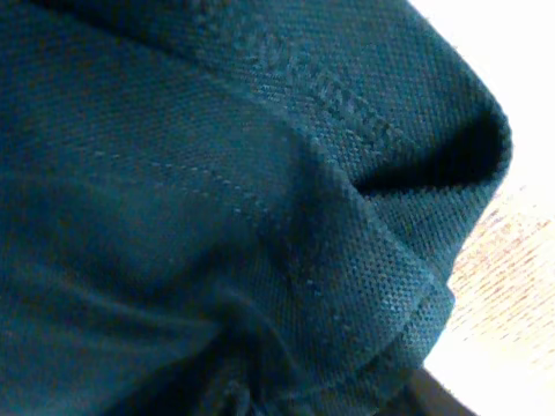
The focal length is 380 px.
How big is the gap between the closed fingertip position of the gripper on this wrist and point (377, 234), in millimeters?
56

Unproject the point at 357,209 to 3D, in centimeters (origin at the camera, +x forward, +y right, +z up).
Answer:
(4.9, 1.1, 0.0)

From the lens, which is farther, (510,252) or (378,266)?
(510,252)

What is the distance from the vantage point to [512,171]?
0.217ft

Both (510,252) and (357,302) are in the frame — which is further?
(510,252)

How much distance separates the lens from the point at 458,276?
0.266ft

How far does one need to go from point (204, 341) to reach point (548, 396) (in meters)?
0.101

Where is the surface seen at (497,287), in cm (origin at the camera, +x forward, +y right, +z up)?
(8.2, 5.0, -1.8)

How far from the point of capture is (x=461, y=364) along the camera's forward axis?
3.86 inches

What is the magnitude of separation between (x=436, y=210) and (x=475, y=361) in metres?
0.068

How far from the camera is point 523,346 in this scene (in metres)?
0.092

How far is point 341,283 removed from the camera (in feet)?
0.173

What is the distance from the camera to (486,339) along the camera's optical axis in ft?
0.301

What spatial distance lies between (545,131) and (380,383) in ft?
0.168

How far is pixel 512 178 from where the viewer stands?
2.63 inches

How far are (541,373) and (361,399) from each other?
0.229ft

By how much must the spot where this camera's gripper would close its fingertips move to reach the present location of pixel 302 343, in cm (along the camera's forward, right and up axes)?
(-3.5, -0.2, 1.3)

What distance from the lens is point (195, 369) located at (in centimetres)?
6.9

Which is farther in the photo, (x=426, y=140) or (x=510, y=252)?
(x=510, y=252)

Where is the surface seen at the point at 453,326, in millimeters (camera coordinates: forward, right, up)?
(90, 44, -29)

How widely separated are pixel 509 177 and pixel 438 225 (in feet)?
0.088

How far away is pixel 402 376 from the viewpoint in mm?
62
